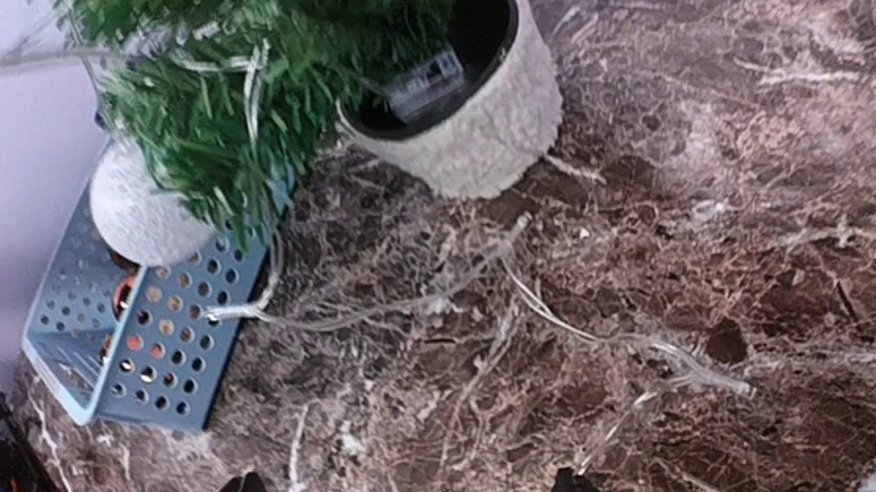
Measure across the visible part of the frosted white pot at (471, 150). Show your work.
Real size: about 8.7 cm
Edges: (409, 172), (536, 27)
Apparent size = sqrt((536 - 409)^2 + (172 - 27)^2) = 193 px
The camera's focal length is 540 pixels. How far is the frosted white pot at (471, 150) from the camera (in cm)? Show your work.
Distance from the camera = focal length * real size / apparent size = 540 * 8.7 / 193 = 24.3 cm
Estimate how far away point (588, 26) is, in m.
0.274
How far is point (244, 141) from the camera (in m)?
0.168
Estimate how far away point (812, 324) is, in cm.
15.3
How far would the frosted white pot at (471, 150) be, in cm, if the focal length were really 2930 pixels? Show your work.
Distance from the camera = focal length * real size / apparent size = 2930 * 8.7 / 193 = 132.1 cm
